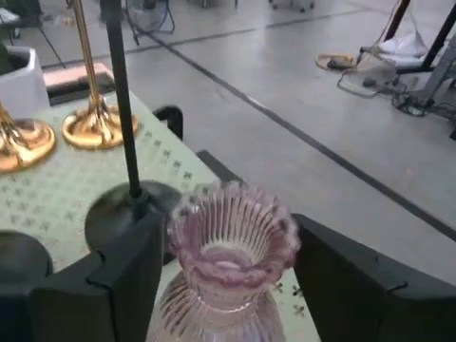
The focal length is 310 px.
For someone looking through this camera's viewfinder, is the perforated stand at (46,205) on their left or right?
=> left
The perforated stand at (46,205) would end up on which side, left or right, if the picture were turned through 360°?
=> left
